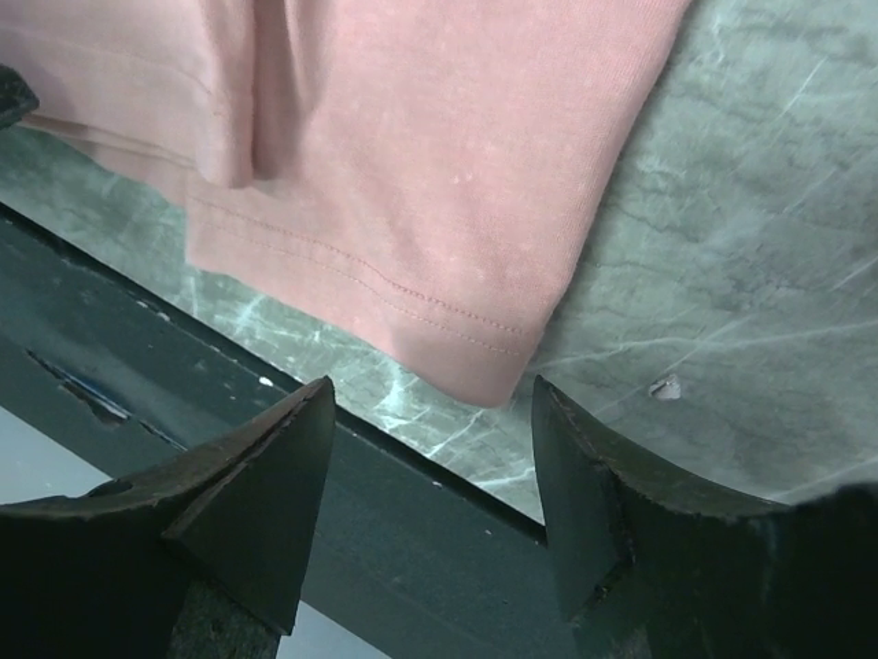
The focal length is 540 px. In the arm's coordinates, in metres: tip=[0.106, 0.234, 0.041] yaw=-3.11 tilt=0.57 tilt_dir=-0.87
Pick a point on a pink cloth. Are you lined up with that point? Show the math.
Pink cloth: pixel (388, 164)
Where the gripper would land: (451, 368)
Offset right in the image ≈ -0.022 m
Offset up in the image ≈ 0.058 m
Image right, in the arm's axes = (cos(yaw), sin(yaw)) = (cos(-3.11), sin(-3.11)) = (-1.000, -0.032)
Image up, in the arm's axes = (-sin(yaw), cos(yaw)) = (0.032, -1.000)
Move = offset right * image right + offset up * image up = -0.022 * (-1.000, -0.032) + 0.058 * (0.032, -1.000) = (0.024, -0.057) m
Target = tip + move = (0.106, 0.234) + (0.024, -0.057) = (0.130, 0.177) m
Distance to move = sqrt(0.024^2 + (-0.057)^2) = 0.062 m
Lined up (within 0.02 m)? 0.062 >= 0.02, so no
